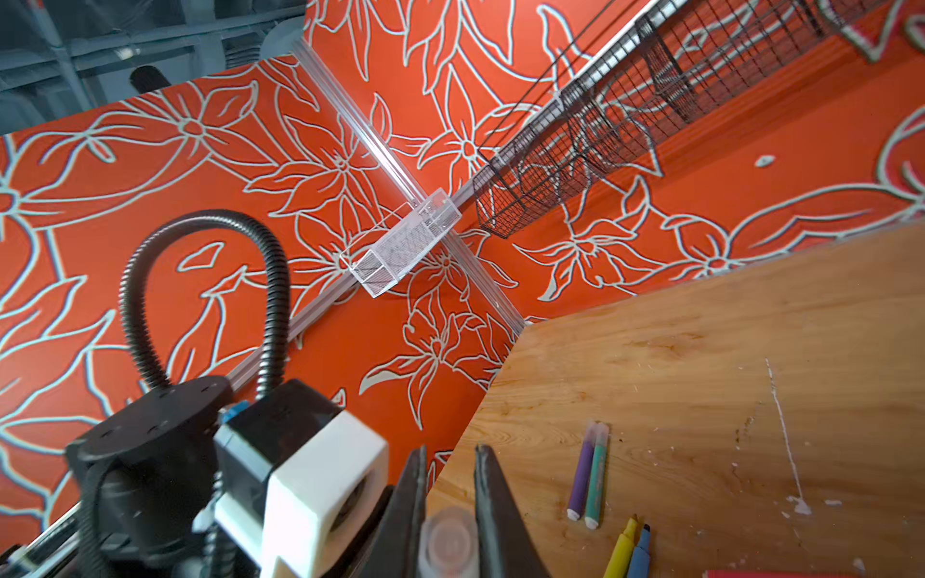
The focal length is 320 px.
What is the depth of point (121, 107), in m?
0.617
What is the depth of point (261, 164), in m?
0.725
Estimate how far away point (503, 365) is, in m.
0.858
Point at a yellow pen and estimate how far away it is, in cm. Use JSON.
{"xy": [624, 557], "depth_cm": 33.5}
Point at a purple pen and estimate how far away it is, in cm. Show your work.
Pixel: (583, 474)
Edge pixels: (573, 520), (595, 424)
Size in the image = sqrt((595 - 573)^2 + (520 - 424)^2) = 98 px
True size: about 12.8 cm
Distance from the camera = focal length * true size / size in the image = 320 * 12.8 / 98 = 41.8 cm
